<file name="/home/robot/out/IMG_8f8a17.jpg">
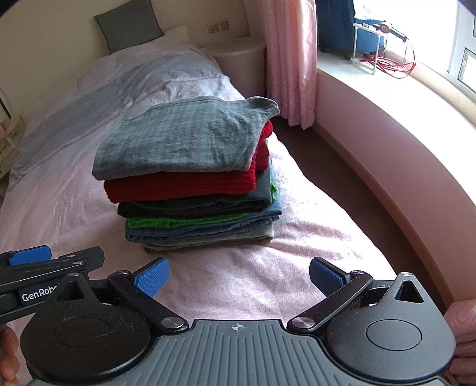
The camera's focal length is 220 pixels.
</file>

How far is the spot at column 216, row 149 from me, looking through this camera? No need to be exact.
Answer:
32 cm
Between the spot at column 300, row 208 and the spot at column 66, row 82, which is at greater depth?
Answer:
The spot at column 66, row 82
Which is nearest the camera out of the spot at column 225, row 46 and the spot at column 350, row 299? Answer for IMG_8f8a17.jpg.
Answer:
The spot at column 350, row 299
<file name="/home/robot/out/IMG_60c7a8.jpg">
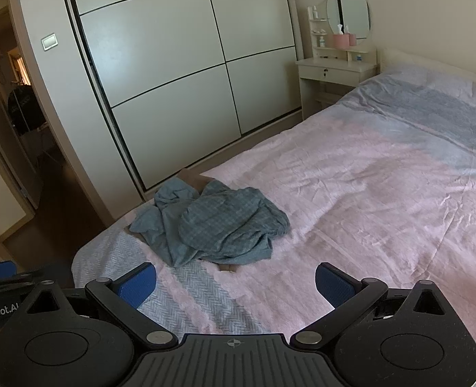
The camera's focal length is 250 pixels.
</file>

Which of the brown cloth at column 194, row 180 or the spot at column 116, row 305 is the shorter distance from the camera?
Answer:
The spot at column 116, row 305
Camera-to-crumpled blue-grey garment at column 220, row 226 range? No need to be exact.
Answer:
62 cm
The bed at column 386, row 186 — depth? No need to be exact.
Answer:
68 cm
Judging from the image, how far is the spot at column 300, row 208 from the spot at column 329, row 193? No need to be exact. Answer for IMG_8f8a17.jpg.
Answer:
81 cm
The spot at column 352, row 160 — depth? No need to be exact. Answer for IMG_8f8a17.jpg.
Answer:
120 cm
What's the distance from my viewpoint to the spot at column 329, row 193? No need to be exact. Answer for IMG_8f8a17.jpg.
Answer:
117 cm
